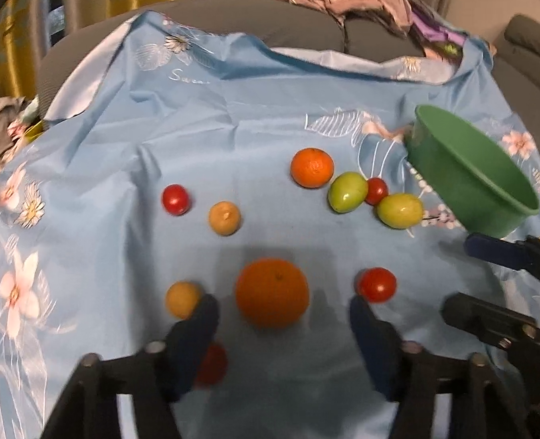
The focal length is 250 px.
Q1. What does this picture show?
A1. It shows small colourful round fruits spread over a blue flowered cloth, with a green container to one side and black gripper parts in the foreground.

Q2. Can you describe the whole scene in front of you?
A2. Several small round fruits in red, orange, tan and yellow-green are scattered over a light-blue cloth with a floral pattern. A green bowl sits on the right, and dark gripper parts show along the bottom and right edges. Behind the cloth there is a dark, padded-looking surface with more patterned fabric on it.

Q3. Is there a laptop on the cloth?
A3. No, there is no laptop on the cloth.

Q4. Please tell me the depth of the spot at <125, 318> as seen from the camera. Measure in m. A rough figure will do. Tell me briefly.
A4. Looks like 0.12 m.

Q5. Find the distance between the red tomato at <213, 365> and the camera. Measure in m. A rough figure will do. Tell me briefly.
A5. About 0.12 m.

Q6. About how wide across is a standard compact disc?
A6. A standard compact disc is about 12 centimetres across.

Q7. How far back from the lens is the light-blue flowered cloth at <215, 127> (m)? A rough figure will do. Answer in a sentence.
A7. It's roughly 0.25 m from the lens.

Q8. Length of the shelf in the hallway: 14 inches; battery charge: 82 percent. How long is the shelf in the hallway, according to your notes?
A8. The shelf in the hallway is 14 inches long.

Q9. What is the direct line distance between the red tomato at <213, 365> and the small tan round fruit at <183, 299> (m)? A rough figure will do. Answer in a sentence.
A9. I get 0.04 m.

